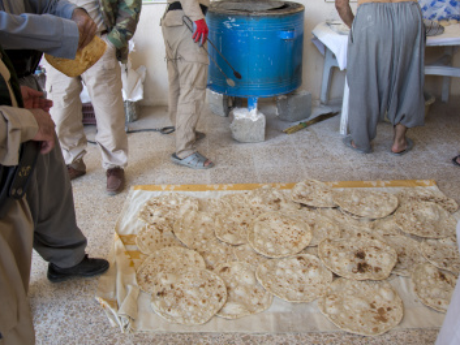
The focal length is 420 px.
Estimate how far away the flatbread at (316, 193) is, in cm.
258.8
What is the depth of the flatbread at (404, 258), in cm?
213.1
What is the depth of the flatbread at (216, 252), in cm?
215.6
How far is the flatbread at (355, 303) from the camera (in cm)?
180.9
